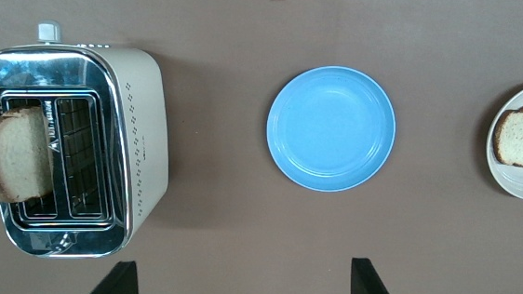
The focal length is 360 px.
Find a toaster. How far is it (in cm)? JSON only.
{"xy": [98, 92], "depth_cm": 38.3}
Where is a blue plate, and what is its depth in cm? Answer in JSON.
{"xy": [332, 118], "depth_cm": 56.9}
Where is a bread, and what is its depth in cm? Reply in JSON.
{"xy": [13, 162], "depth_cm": 37.4}
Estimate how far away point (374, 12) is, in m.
0.541
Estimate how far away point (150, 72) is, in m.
0.499
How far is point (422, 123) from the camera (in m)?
0.578
